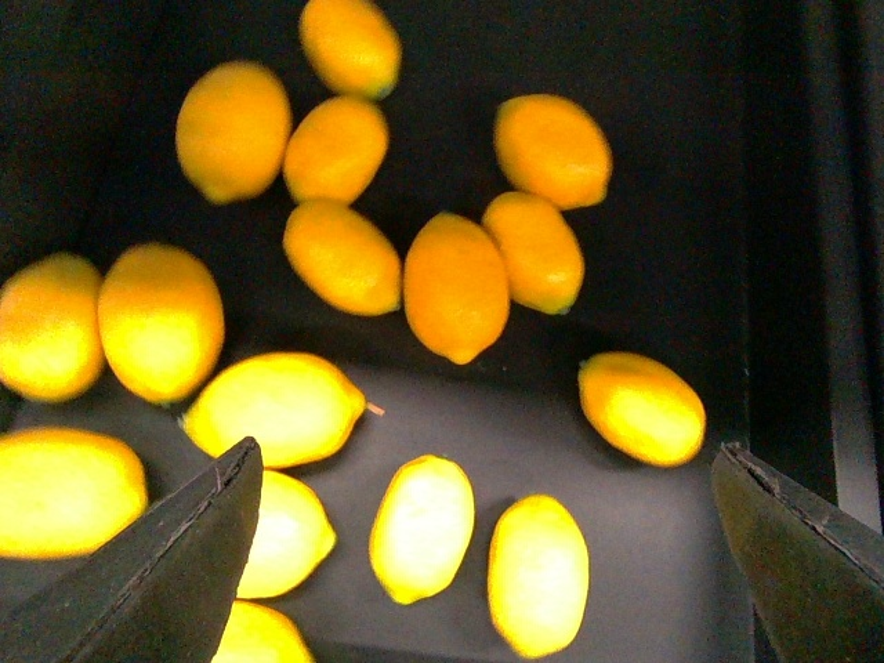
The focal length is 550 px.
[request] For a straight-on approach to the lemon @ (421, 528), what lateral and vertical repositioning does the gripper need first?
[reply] left by 0.019m / down by 0.149m
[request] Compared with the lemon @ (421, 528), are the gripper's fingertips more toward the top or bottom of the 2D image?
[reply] top
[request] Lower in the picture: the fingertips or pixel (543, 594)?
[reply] pixel (543, 594)
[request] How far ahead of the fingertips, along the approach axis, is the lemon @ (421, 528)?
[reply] approx. 0.114m
